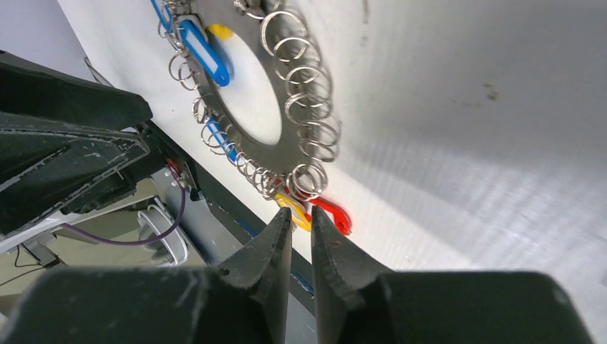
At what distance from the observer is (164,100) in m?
0.353

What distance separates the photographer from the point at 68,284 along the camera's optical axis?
3.2 centimetres

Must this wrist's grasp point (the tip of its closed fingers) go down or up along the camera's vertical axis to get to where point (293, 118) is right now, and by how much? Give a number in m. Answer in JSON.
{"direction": "up", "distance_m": 0.050}

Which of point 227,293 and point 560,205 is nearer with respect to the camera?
point 227,293

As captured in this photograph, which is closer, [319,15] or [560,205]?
[560,205]

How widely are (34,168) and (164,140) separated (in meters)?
0.309

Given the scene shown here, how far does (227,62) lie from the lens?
0.667 ft

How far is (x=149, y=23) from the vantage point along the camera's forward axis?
0.879 ft

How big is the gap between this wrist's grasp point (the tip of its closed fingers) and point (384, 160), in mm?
46

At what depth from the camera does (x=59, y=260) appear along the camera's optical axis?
754 mm

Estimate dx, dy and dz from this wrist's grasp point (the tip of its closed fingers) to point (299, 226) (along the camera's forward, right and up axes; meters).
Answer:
(0.112, -0.003, -0.026)

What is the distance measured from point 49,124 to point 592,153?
0.684 feet

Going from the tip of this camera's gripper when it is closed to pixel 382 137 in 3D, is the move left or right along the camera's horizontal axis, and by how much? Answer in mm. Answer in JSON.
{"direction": "right", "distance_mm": 36}

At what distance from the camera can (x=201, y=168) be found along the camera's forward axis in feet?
1.313

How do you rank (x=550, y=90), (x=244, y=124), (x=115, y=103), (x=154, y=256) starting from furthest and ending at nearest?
1. (x=154, y=256)
2. (x=244, y=124)
3. (x=115, y=103)
4. (x=550, y=90)

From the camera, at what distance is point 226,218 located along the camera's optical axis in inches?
17.02

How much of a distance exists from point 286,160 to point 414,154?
0.104m

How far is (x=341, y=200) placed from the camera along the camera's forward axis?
0.191 meters

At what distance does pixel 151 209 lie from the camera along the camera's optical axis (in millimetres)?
798

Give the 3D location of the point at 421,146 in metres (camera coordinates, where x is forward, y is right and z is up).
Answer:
(0.125, 0.047, 0.011)

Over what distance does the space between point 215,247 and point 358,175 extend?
53.3 cm

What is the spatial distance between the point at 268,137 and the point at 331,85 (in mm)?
85

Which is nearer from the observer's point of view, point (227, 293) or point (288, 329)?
point (227, 293)

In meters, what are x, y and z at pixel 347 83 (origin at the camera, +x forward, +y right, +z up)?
(0.136, 0.019, 0.040)

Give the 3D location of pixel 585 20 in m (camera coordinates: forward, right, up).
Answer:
(0.071, 0.066, 0.036)

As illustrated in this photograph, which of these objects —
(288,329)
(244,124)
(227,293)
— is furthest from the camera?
(288,329)

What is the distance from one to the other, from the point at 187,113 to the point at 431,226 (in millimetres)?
267
